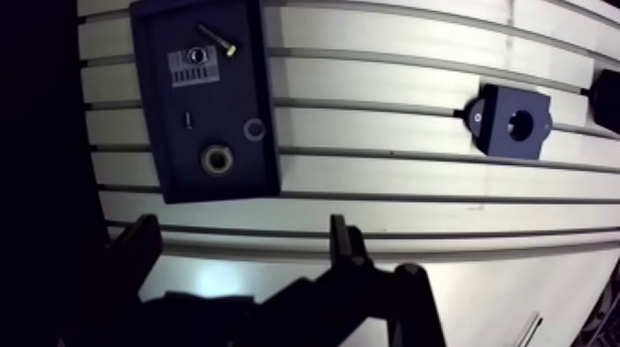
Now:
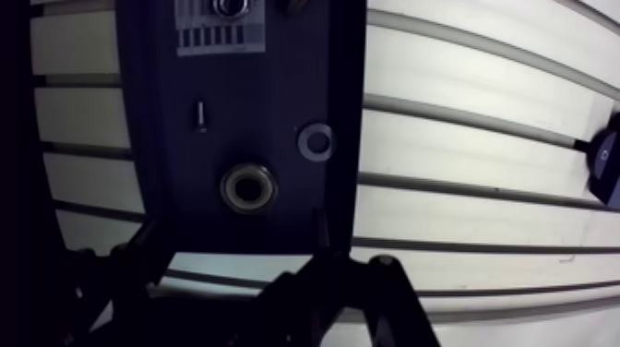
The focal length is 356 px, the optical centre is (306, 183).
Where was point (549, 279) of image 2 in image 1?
[464, 225]
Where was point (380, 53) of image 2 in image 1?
[286, 73]
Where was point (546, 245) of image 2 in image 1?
[449, 194]
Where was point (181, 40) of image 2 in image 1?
[173, 78]
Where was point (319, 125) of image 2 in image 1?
[254, 119]
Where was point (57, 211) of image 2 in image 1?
[100, 192]
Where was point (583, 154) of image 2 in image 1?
[460, 119]
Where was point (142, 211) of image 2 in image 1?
[158, 184]
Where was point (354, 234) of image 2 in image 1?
[287, 188]
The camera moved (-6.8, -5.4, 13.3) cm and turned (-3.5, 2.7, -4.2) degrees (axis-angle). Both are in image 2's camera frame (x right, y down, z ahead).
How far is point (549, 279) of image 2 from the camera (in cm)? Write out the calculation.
In image 1: (464, 225)
Lens distortion: too large to triangulate
Depth by eye: about 27.7 cm
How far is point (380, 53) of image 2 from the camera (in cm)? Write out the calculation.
In image 1: (286, 73)
Lens distortion: too large to triangulate
Depth by eye: about 18.9 cm
